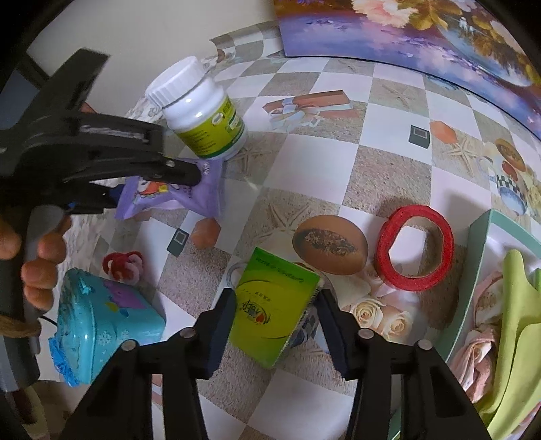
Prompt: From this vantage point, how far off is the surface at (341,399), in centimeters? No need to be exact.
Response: Maybe 10 centimeters.

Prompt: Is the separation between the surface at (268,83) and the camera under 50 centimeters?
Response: Yes.

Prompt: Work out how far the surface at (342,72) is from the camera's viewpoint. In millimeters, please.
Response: Maybe 189 millimeters.

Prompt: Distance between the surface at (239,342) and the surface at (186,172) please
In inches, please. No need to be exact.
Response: They're about 5 inches apart.

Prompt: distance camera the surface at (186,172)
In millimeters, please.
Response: I'd estimate 141 millimeters.

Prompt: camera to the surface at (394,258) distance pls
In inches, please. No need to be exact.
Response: Close to 5 inches.

